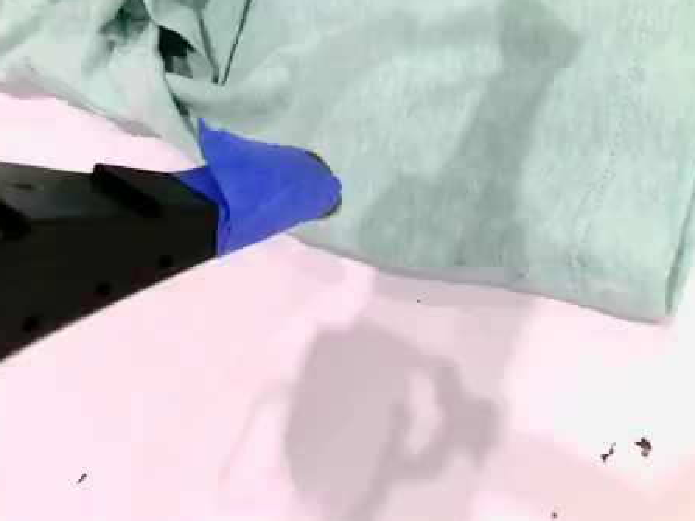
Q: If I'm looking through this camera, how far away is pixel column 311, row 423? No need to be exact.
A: Approximately 15cm.
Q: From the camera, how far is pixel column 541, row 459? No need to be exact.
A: Approximately 12cm.
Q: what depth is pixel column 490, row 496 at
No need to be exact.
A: Approximately 12cm.
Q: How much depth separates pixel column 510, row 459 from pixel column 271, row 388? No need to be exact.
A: Approximately 4cm.
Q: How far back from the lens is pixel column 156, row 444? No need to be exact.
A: Approximately 18cm.
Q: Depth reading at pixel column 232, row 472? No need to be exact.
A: Approximately 16cm.
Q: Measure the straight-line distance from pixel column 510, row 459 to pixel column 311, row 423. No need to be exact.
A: Approximately 5cm.
